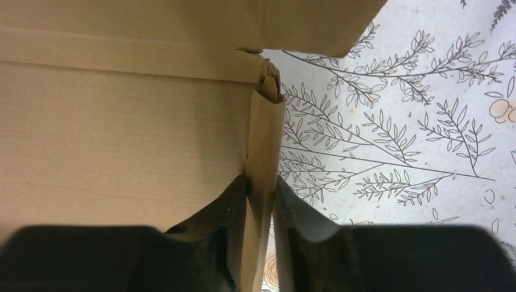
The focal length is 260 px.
If the photo were rotated 180 degrees, which side would the cardboard strip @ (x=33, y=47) end up on, left or right? Format: JSON Answer: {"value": "right"}
Moving sideways, through which edge could the box @ (x=142, y=104) leave the frame after the shorter trip: right or left? Format: JSON Answer: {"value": "left"}
